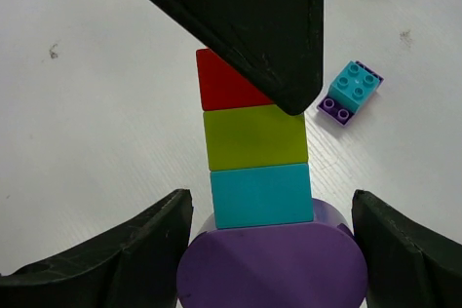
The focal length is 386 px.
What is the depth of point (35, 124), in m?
0.356
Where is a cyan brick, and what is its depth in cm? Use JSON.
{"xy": [349, 92], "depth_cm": 32.8}
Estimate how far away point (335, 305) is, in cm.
12.2
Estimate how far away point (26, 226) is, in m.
0.325
